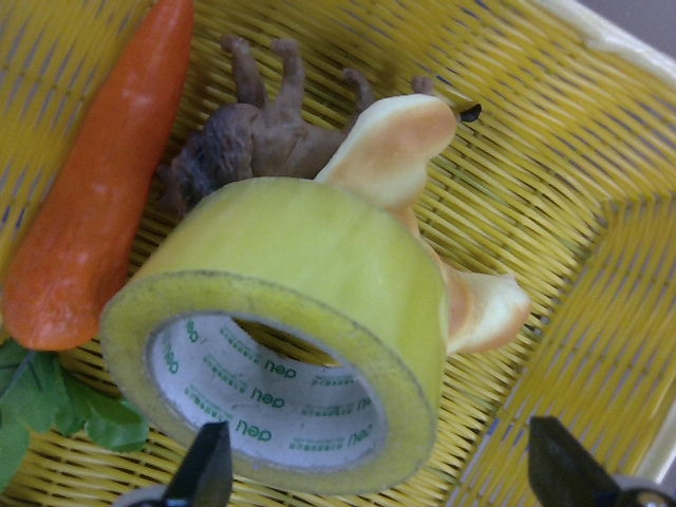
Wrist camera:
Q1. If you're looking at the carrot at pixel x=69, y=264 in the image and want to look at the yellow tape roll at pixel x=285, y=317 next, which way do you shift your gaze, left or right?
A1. right

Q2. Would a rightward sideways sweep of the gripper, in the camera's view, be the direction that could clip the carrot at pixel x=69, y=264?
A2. no

